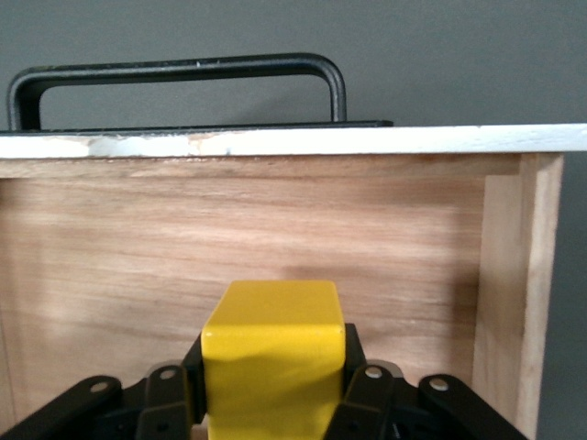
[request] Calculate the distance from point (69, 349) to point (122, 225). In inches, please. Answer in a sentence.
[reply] Point (122, 225) lies at a distance from point (69, 349) of about 3.8 inches.
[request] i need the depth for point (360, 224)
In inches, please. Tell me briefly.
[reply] Point (360, 224) has a depth from the camera of 7.6 inches.
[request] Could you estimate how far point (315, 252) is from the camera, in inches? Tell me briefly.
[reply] Point (315, 252) is at a depth of 7.8 inches.
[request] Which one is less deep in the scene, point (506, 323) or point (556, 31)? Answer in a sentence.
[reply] In this photo, of point (506, 323) and point (556, 31), the one closer to the camera is point (506, 323).
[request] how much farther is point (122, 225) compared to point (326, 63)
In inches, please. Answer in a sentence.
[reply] The depth gap between point (326, 63) and the farther point (122, 225) is 2.2 inches.
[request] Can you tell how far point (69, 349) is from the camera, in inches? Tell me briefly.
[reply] Point (69, 349) has a depth from the camera of 9.1 inches.
